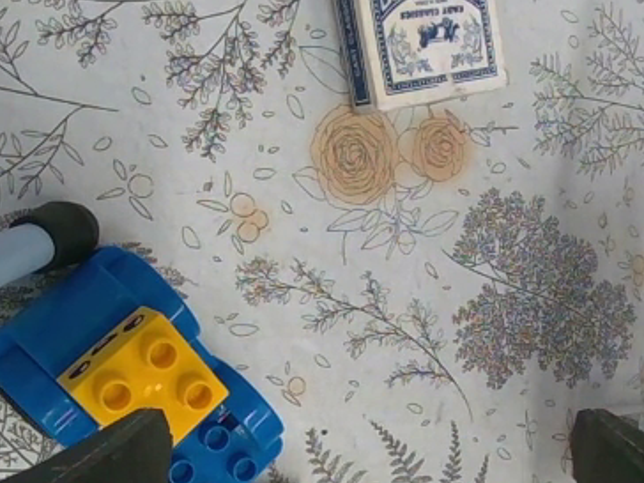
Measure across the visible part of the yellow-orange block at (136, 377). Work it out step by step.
Real size ≈ 3.5 cm
Opposite edges: (102, 338), (186, 433)
Apparent size = √((186 - 102)² + (433 - 338)²) = 127 px
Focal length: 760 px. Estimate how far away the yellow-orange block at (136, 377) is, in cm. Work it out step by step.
Distance = focal length · real size / apparent size = 760 · 3.5 / 127 = 20.9 cm
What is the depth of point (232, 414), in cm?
25.9
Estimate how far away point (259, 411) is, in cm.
25.8
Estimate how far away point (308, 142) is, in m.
0.285
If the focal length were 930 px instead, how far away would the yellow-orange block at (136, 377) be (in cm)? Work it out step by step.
Distance = focal length · real size / apparent size = 930 · 3.5 / 127 = 25.6 cm
